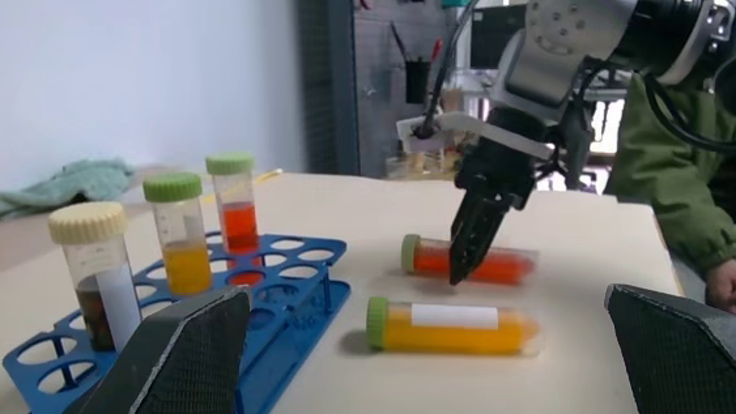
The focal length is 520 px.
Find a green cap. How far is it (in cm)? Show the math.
Position in the image: (169, 187)
Opposite edges: (143, 191), (200, 183)
Size in pixels = √((200 − 143)² + (191 − 183)²) = 58 px
Physical size ≈ 3.3 cm
Depth = focal length × physical size / size in pixels = 520 × 3.3 / 58 = 29.6 cm
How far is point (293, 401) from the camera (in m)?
0.298
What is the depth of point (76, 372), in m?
0.270
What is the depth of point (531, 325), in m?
0.338
